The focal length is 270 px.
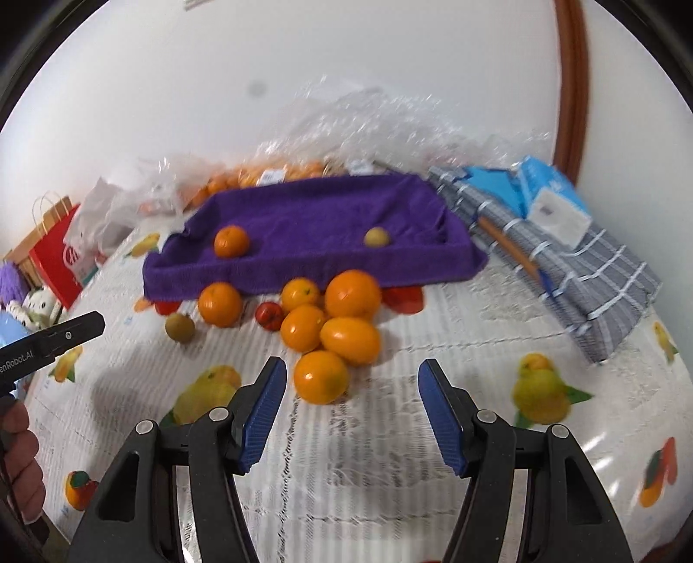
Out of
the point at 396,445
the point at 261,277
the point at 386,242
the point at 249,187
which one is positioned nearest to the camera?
the point at 396,445

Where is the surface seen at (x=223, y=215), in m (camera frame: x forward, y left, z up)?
(0.364, 0.197, 0.123)

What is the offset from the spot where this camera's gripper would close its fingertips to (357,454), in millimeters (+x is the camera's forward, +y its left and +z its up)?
(8, -3, -57)

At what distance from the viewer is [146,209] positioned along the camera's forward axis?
34.9cm

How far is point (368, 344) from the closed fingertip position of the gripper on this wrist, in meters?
0.043

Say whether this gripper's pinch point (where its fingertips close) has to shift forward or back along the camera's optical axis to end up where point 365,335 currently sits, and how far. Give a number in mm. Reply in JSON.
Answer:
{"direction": "forward", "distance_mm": 43}

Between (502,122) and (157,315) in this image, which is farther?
(502,122)

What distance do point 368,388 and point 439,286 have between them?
0.120 meters

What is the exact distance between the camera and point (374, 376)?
17.9 centimetres

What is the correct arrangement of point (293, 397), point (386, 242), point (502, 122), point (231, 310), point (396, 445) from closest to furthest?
point (396, 445) < point (293, 397) < point (231, 310) < point (386, 242) < point (502, 122)

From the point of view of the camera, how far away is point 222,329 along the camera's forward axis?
216mm

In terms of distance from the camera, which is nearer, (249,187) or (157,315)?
(157,315)

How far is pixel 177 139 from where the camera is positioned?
447 millimetres

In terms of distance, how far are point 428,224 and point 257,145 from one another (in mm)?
412

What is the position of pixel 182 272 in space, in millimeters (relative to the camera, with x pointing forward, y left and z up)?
(227, 168, 23)

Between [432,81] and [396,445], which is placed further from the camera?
[432,81]

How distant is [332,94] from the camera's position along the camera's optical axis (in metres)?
0.413

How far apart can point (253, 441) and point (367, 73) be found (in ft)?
1.875

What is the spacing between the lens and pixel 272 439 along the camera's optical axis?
14.4 centimetres

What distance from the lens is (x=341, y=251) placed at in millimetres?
223

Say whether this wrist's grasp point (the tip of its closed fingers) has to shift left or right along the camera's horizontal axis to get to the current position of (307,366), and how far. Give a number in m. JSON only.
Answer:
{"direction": "left", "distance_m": 0.028}

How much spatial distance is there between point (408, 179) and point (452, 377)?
298 mm

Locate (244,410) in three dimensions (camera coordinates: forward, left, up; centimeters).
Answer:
(7.6, 3.4, -3.7)

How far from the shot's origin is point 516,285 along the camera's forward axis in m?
0.234

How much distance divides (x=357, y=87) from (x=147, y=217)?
0.517 meters

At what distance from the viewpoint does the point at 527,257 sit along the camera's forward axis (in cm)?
22.0

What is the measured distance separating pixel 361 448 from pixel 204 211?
0.367m
